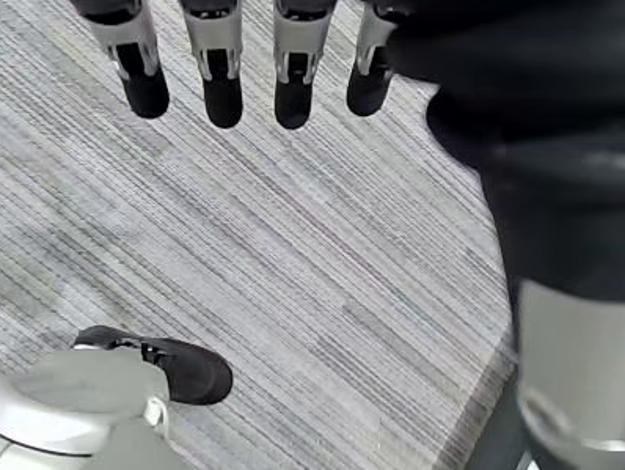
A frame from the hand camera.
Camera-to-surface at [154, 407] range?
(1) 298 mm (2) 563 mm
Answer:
1
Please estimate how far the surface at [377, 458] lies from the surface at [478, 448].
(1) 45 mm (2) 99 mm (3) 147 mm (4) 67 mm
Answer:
3
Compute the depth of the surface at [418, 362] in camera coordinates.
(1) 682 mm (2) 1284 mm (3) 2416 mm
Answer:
1
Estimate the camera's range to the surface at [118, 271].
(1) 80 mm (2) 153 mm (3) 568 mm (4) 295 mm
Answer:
3
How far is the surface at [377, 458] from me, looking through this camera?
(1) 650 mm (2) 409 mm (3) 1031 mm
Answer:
1
